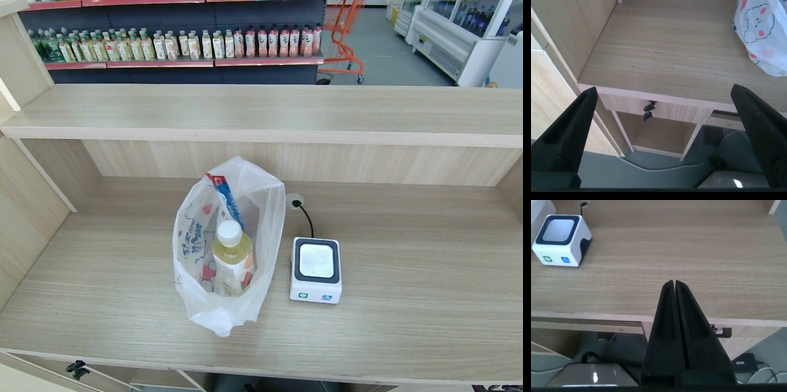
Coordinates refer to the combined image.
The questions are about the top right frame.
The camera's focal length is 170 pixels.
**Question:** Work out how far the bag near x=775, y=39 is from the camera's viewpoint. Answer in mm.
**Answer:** Approximately 315 mm

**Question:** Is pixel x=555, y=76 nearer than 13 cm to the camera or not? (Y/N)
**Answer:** N

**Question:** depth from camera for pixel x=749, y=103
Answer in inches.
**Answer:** Approximately 4.3 in

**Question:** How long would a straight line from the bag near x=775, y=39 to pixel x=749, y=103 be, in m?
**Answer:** Approximately 0.271 m

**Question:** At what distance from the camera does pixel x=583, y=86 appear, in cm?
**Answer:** Approximately 36.8 cm

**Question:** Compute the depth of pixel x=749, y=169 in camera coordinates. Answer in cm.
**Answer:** Approximately 90.4 cm

